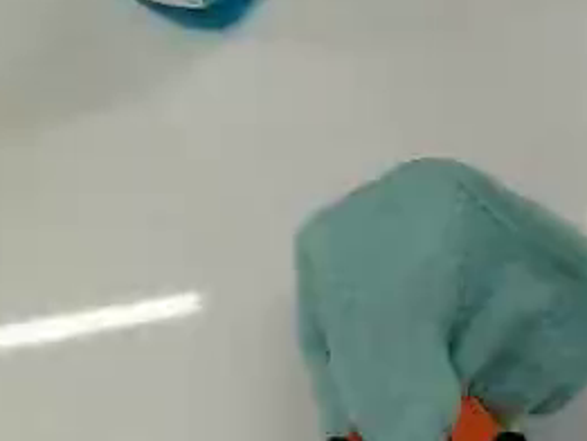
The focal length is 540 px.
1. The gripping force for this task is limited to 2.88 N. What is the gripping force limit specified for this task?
The gripping force limit is 2.88 N.
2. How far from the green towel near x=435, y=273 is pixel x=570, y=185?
17.2cm
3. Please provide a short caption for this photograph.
A teal cloth appears at the orange tips of a gripper above a pale, glossy surface.
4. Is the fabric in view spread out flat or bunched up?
The fabric is bunched up, with visible folds.
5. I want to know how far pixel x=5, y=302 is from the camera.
Close to 35.2cm.
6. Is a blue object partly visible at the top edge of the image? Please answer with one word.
Yes
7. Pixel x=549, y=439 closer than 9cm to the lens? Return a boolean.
False
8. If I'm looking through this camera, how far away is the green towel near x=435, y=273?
Looks like 14.2cm.
